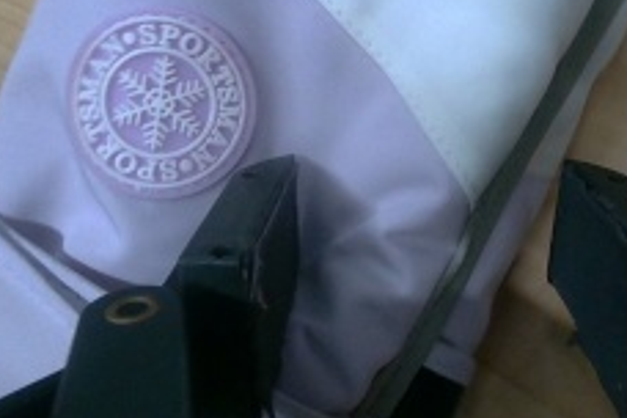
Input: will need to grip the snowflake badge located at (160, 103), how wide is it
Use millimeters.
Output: The snowflake badge located at (160, 103): about 30 mm.
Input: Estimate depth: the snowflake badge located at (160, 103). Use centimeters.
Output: I'd estimate 10 cm.
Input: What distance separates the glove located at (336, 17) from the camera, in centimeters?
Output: Maybe 10 cm.
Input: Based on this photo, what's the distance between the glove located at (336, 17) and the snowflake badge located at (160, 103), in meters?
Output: Looks like 0.03 m.
